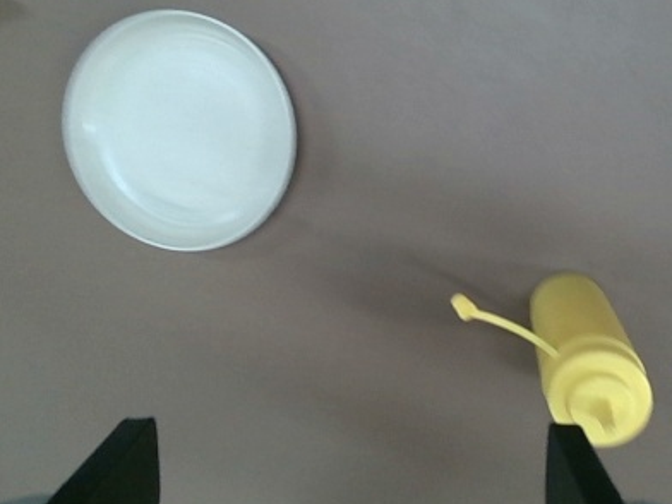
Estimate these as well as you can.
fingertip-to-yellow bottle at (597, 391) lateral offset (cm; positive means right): +12.8
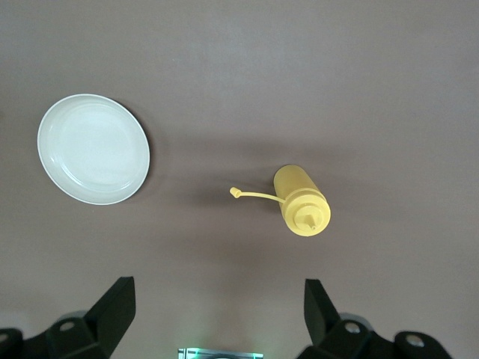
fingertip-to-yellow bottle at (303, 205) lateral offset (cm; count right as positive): +9.4
